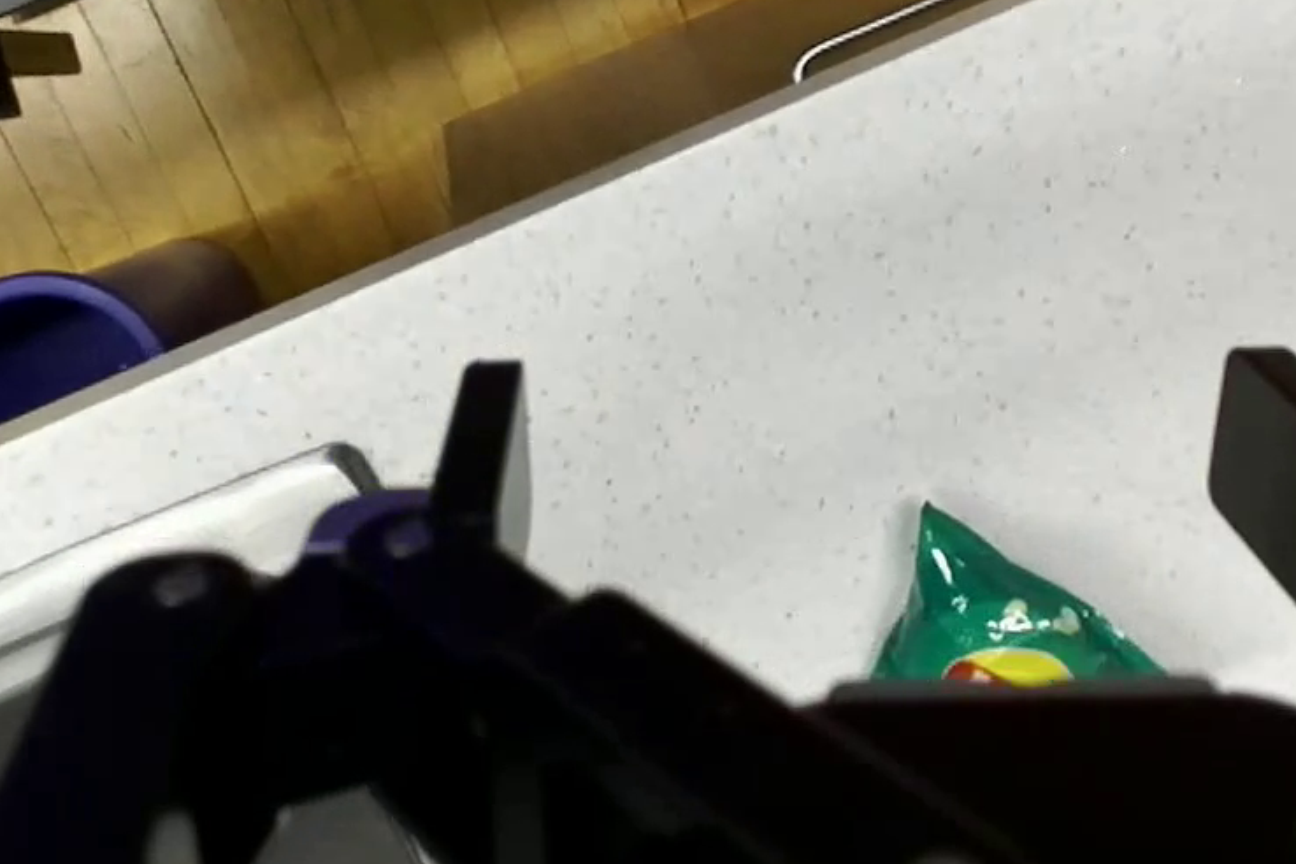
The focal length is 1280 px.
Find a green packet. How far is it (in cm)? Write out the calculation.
Pixel: (996, 626)
Edges: (911, 593), (1156, 666)
Span in the image = sqrt((1156 - 911)**2 + (666 - 593)**2) = 256 px
Physical span ~ 8.3 cm
Depth = focal length * physical span / span in the image = 1280 * 8.3 / 256 = 41.5 cm
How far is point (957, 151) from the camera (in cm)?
43.4
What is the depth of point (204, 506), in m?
0.42
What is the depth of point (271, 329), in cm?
41.3
